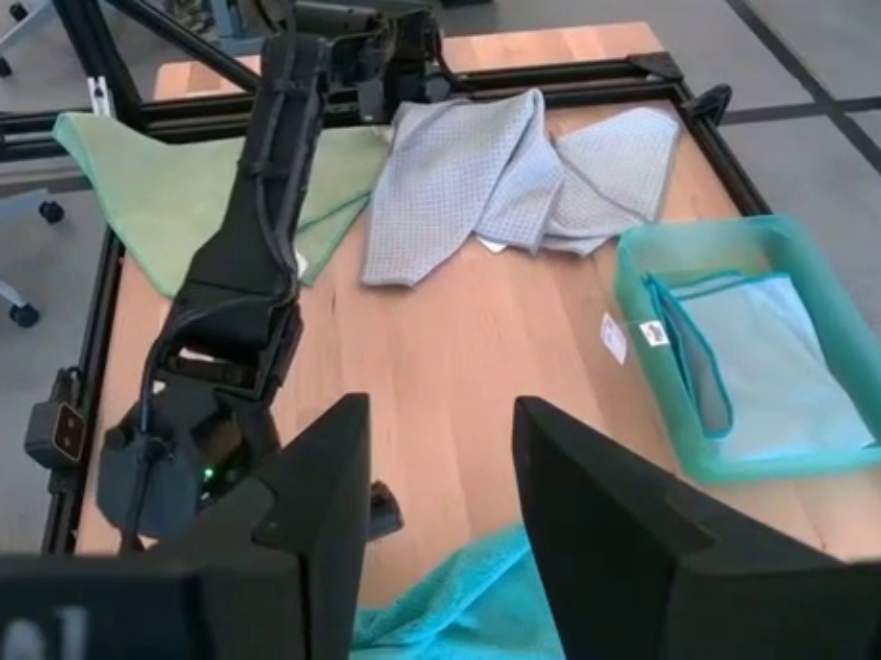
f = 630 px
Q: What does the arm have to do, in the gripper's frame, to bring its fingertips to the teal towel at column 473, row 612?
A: 5.6 centimetres right; 33.1 centimetres down; 27.5 centimetres forward
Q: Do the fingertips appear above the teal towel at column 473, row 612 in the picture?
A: yes
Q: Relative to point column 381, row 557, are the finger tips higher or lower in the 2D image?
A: higher
